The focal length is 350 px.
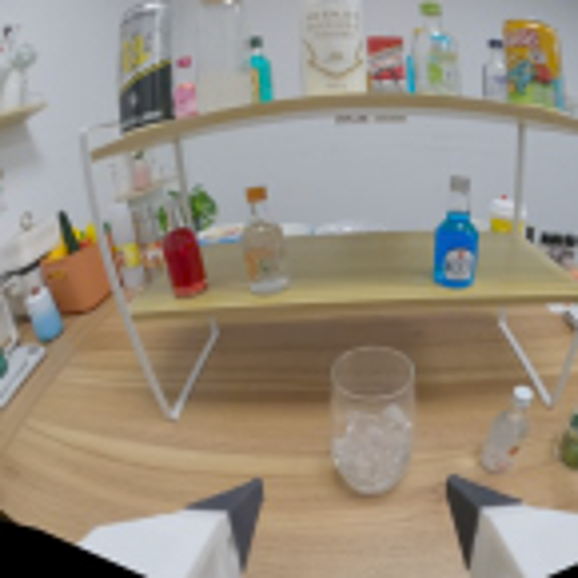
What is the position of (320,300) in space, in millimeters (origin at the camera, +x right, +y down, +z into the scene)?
(27, 10, 301)

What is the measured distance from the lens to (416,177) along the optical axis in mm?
1913

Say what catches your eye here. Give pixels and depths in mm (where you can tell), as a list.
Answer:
- red bottle (185, 253): 324 mm
- clear glass cup (372, 420)
- large white bottle (332, 25): 209 mm
- small clear bottle (508, 428)
- orange pot (77, 273): 699 mm
- two-level wooden shelf (348, 277): 339 mm

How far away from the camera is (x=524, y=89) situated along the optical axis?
0.205 m

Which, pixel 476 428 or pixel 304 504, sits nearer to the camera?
pixel 304 504

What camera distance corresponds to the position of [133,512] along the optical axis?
0.927ft

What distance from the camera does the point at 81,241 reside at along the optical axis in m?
0.721

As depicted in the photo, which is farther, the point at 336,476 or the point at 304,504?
the point at 336,476

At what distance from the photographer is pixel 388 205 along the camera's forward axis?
2.021 metres

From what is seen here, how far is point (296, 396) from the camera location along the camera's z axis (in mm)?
422

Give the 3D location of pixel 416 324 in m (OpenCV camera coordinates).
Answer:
(0.201, 0.056, 0.525)

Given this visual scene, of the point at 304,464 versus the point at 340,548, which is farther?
the point at 304,464

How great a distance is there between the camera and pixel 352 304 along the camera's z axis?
0.968ft

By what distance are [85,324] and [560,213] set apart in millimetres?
2591

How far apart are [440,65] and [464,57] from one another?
6.501 ft

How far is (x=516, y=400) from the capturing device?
23.4cm

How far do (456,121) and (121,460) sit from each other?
7.084 ft

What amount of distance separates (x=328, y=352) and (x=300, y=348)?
0.044m
